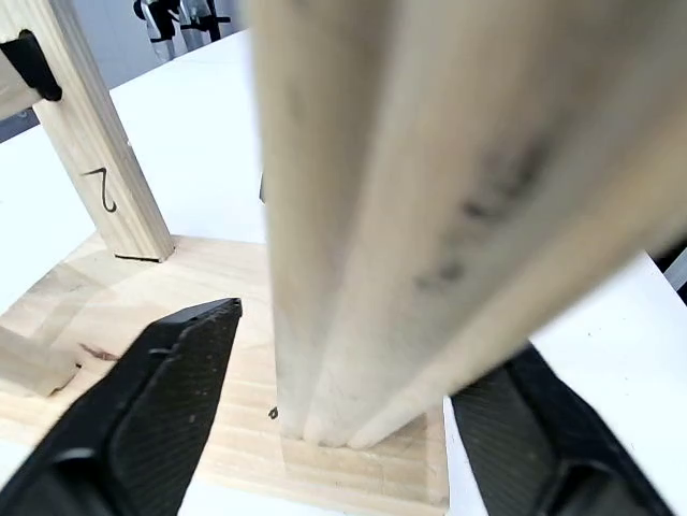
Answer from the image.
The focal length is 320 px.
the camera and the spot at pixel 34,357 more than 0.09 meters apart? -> yes
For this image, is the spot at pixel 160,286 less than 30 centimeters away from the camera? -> yes
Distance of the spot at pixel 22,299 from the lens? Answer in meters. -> about 0.201 meters
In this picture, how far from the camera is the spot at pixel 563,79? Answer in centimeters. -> about 4.3 centimeters
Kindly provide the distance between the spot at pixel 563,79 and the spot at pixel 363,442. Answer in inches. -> about 4.0 inches
